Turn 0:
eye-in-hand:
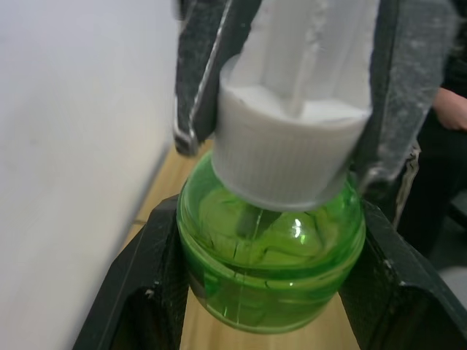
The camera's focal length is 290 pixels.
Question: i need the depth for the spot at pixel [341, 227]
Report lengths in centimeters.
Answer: ~6.1 cm

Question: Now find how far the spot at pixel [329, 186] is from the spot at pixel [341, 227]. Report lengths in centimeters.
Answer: ~1.4 cm

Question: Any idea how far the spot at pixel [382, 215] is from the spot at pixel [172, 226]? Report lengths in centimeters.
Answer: ~5.2 cm

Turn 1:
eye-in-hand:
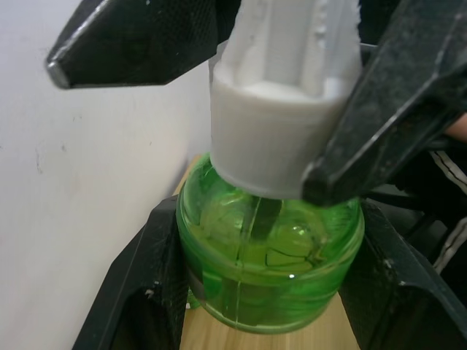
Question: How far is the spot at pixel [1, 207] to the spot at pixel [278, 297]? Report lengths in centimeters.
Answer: ~23.8 cm

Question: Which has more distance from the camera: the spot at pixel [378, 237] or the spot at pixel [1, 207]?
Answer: the spot at pixel [1, 207]

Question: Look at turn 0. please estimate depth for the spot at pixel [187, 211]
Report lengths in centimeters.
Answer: ~6.4 cm

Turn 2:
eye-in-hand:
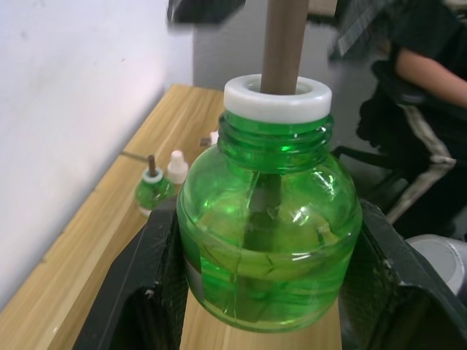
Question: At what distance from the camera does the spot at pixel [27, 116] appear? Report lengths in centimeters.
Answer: ~27.5 cm

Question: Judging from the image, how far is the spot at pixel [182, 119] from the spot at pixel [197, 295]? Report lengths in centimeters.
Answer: ~43.9 cm

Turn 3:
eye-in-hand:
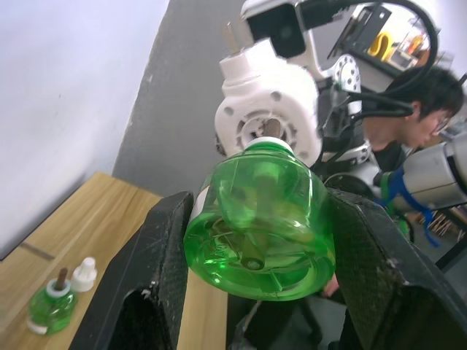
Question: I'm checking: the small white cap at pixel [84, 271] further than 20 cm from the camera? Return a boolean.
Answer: true

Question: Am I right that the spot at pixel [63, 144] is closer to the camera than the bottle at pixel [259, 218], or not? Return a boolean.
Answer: false

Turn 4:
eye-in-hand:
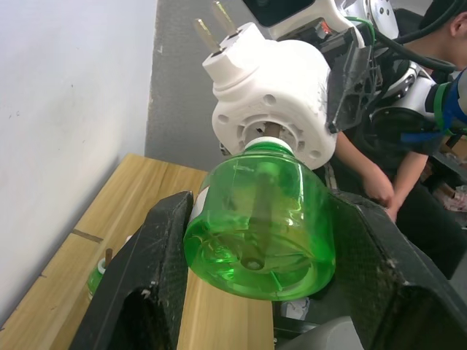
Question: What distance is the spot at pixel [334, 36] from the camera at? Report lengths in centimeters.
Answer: ~15.7 cm

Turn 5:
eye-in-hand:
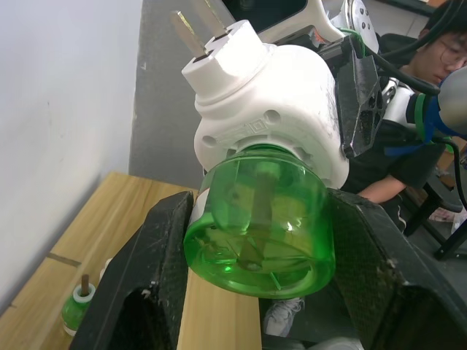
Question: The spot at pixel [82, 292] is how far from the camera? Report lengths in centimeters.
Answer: ~29.2 cm

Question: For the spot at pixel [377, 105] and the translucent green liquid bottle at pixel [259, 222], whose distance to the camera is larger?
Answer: the spot at pixel [377, 105]

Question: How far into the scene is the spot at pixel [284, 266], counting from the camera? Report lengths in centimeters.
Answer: ~8.1 cm

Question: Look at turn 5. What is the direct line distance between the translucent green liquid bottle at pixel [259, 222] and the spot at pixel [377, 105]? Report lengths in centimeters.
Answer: ~7.2 cm

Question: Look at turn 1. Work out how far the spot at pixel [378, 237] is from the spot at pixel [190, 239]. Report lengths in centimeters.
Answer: ~4.2 cm

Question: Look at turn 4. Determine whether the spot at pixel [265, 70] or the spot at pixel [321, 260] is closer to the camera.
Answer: the spot at pixel [321, 260]

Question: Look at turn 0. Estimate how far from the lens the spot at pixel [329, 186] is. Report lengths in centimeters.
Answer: ~5.3 cm

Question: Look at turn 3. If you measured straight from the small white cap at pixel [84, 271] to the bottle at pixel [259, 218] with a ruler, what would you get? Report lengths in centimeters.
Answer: ~32.8 cm

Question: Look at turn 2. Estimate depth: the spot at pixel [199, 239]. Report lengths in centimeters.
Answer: ~6.5 cm

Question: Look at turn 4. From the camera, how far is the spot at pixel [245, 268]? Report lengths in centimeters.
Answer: ~8.7 cm

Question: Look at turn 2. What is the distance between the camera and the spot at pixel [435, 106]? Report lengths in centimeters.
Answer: ~82.0 cm

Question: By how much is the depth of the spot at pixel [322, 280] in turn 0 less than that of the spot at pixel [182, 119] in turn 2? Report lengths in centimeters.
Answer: 42.7 cm

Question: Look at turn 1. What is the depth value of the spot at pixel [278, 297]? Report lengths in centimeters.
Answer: ~6.0 cm

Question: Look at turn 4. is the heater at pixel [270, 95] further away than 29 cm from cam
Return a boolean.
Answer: false

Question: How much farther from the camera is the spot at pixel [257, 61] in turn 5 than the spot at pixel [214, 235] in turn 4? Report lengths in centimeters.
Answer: 2.2 cm

